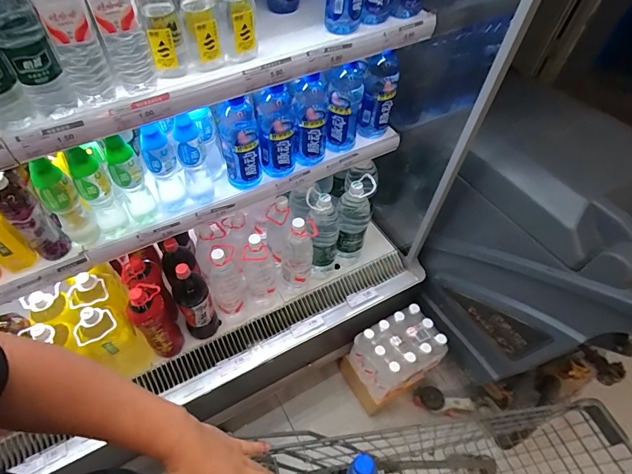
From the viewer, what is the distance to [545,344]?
39.02 inches

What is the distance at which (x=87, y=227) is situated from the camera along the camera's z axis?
2.686 feet

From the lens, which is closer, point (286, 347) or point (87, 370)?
point (87, 370)

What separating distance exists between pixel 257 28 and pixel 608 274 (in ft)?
2.778

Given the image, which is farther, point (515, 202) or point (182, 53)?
point (515, 202)

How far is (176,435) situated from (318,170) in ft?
2.381

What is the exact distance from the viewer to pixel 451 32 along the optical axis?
917 mm

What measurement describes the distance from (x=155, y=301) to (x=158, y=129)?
41.2 cm

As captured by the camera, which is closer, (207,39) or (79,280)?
(207,39)

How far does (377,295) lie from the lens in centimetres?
122.9

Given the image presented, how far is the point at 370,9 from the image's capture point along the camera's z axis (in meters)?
0.760

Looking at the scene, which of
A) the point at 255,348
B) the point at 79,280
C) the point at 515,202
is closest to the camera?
the point at 79,280

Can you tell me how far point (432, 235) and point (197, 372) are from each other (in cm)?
82.6

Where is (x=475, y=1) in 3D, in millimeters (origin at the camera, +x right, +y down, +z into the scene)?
(358, -539, 895)

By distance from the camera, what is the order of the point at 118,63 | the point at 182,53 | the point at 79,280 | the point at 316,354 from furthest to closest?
the point at 316,354 > the point at 79,280 > the point at 182,53 > the point at 118,63

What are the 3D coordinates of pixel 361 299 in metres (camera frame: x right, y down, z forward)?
(0.141, 0.198, 1.204)

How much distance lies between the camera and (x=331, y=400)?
1498 mm

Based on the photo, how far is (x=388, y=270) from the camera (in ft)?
4.219

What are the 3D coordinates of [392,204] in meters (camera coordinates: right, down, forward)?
(0.271, -0.117, 1.391)

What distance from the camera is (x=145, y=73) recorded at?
600 mm

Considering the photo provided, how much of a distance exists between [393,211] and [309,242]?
1.649 feet

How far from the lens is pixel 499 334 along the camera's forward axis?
1.106 meters

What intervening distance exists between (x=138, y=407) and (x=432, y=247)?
0.999m
